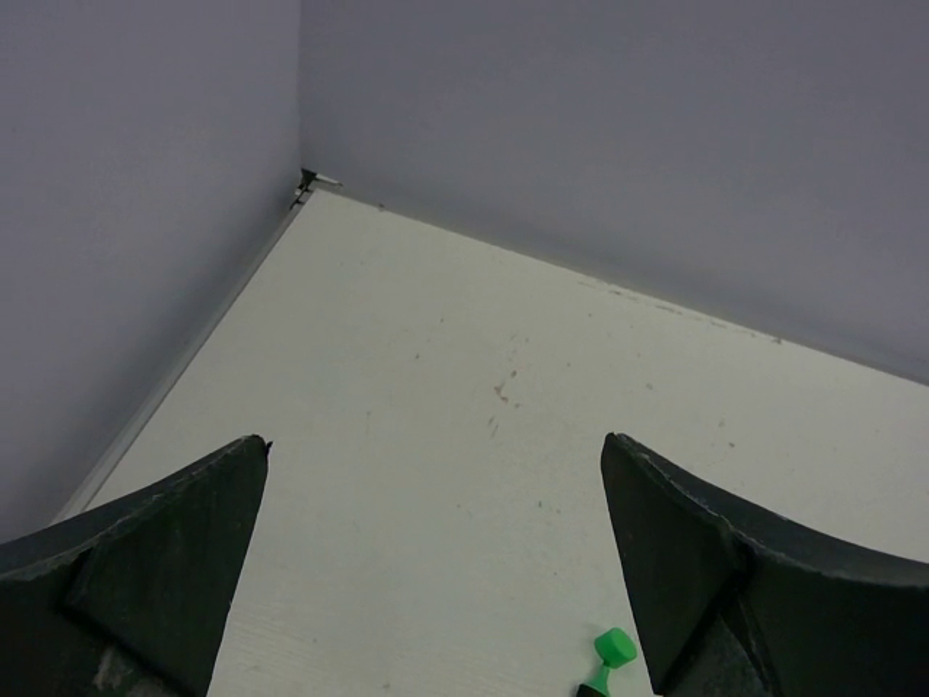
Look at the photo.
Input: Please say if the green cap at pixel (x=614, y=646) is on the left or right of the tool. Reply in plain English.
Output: The green cap at pixel (x=614, y=646) is positioned to the gripper's right.
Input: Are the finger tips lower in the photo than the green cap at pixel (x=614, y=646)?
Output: No.
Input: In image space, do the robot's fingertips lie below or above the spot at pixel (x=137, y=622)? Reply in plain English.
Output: The robot's fingertips appear above the spot at pixel (x=137, y=622) in the photo.
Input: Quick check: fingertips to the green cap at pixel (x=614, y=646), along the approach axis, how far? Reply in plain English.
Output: For the fingertips to be even with the green cap at pixel (x=614, y=646), the arm must advance 0.040 meters.
